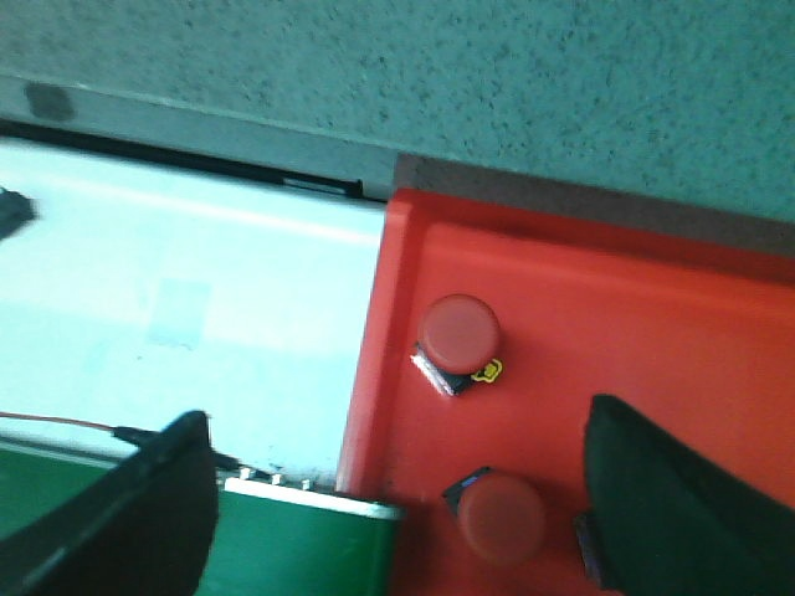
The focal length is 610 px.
Identify whether the red tray at pixel <675, 325> is left or right of the gripper in the image.
Right
How far forward along the gripper's pointing direction does the red tray at pixel <675, 325> sit relative to the gripper's fingertips? A rough figure will do. Spell it out.
Two hundred twenty-four millimetres
